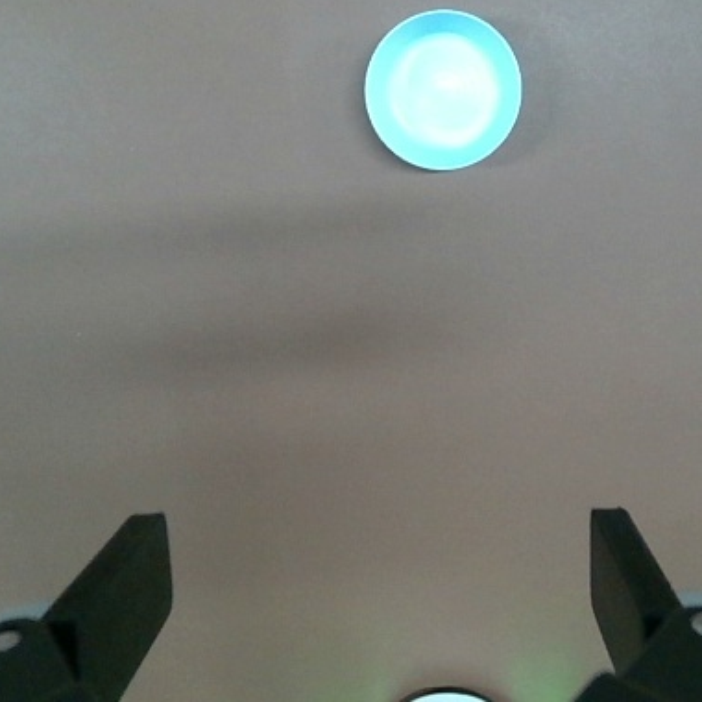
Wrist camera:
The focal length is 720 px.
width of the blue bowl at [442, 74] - 123 mm.
